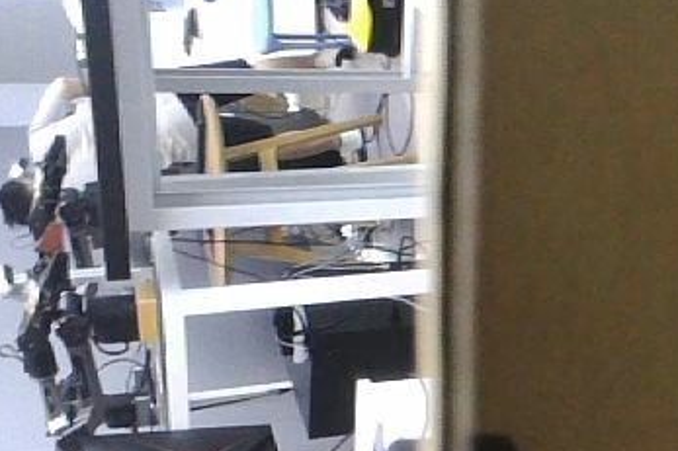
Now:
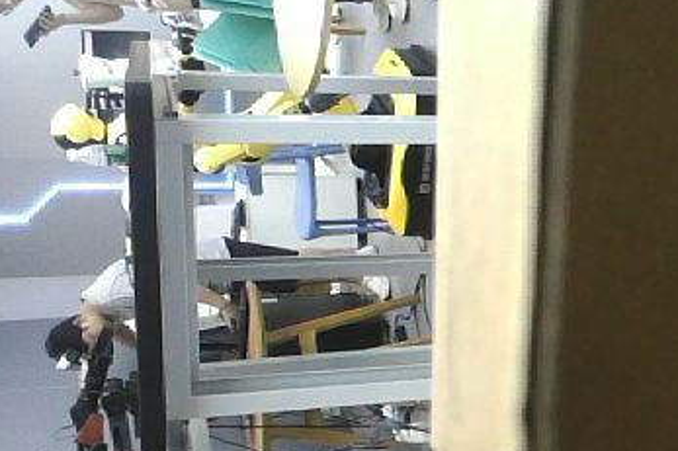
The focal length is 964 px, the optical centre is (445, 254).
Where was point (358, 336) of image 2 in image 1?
[319, 155]
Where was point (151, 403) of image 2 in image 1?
[113, 214]
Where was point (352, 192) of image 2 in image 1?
[311, 4]
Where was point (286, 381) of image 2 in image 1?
[246, 197]
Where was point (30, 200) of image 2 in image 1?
out of view
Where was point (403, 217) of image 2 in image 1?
[366, 32]
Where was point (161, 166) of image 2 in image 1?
out of view
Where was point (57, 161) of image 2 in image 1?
out of view
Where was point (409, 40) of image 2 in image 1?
out of view
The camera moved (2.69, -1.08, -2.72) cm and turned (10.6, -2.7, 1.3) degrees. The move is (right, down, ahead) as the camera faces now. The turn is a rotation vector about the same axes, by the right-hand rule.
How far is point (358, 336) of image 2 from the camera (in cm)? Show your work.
Same point in image 1: (319, 155)
Lens distortion: small
Without the rotation = (319, 155) rotated by (-10.6, 2.7, -1.3) degrees = (365, 336)
Disparity in x = 365 - 358 = 7 px, too small to triangulate
Estimated depth ≈ 375.0 cm
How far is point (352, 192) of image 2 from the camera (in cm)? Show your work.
Same point in image 1: (311, 4)
Lens distortion: small
Without the rotation = (311, 4) rotated by (-10.6, 2.7, -1.3) degrees = (357, 191)
Disparity in x = 357 - 352 = 5 px, too small to triangulate
Estimated depth ≈ 452.7 cm
